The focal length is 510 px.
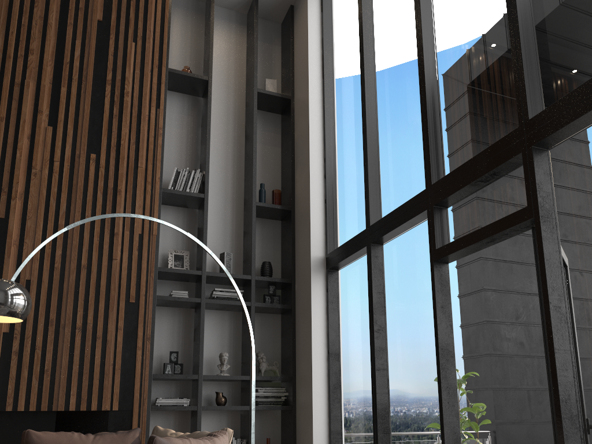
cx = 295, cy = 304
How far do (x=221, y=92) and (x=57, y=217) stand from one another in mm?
2513

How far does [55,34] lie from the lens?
188 inches

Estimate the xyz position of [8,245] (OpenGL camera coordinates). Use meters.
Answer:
(-2.42, 0.49, -4.25)

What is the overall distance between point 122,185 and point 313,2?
3.04m

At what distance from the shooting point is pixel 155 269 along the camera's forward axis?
485cm

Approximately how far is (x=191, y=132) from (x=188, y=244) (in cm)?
130

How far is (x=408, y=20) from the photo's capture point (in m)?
4.12

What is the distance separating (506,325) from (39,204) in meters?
5.51

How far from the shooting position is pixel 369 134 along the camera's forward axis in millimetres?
4450

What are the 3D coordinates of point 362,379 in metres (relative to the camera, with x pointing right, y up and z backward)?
(0.58, -0.66, -4.43)

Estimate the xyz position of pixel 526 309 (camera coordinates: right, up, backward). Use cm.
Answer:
(306, -7, -671)

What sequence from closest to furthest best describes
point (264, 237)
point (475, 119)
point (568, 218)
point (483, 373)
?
point (568, 218) < point (475, 119) < point (264, 237) < point (483, 373)

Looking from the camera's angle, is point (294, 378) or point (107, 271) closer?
point (107, 271)

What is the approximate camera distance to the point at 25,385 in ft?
13.5

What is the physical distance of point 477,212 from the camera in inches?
126

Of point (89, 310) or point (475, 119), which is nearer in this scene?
point (475, 119)

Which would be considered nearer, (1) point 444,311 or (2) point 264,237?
(1) point 444,311

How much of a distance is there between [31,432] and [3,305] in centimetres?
98

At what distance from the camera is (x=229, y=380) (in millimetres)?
5071

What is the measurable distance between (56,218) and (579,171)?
4037 millimetres

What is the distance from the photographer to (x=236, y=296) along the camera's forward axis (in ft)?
17.0

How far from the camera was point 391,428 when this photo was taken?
394cm

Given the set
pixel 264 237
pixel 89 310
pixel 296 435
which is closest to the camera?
pixel 89 310
